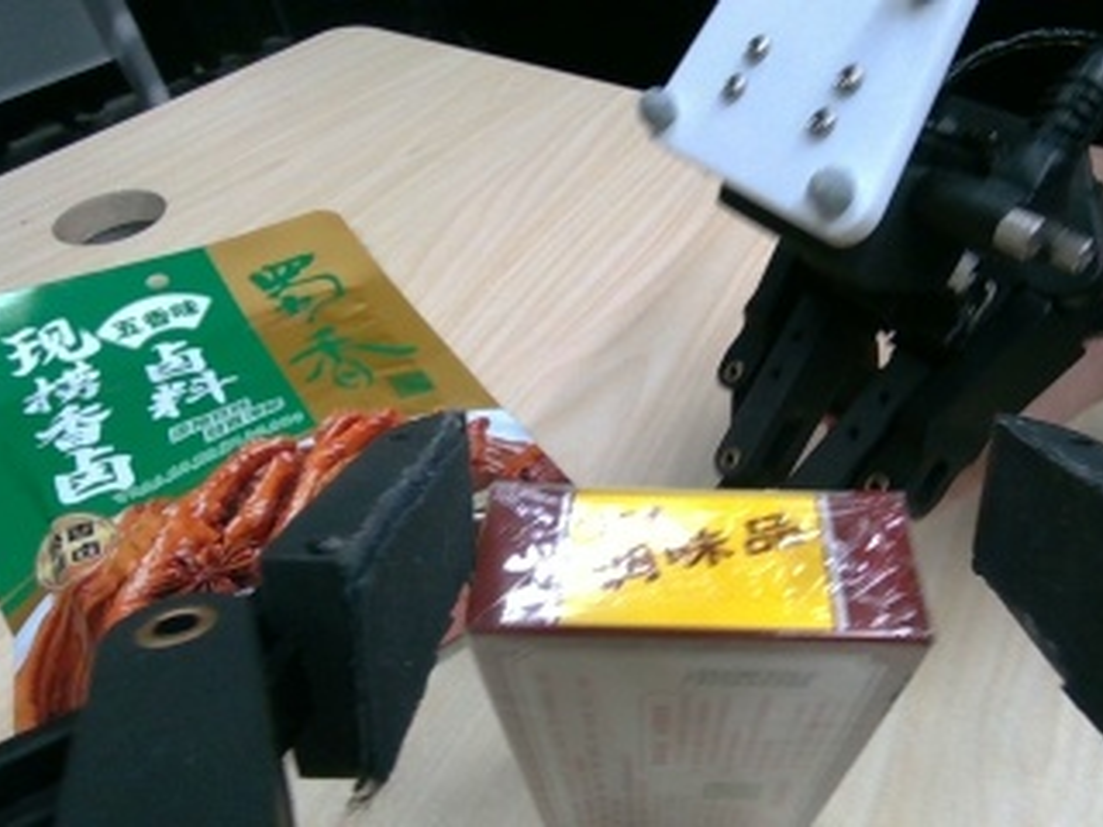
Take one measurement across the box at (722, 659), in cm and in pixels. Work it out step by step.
Physical size ~ 5.3 cm
Edge pixels: (472, 652), (913, 665)
Apparent size = sqrt((913 - 472)**2 + (665 - 652)**2) = 441 px
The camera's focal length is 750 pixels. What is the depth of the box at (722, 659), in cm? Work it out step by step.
Distance = focal length * physical size / apparent size = 750 * 5.3 / 441 = 9.0 cm
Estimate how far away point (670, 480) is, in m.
0.259
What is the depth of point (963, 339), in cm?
15.0
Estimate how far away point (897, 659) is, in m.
0.094
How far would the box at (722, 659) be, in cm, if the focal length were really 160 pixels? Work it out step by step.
Distance = focal length * physical size / apparent size = 160 * 5.3 / 441 = 1.9 cm
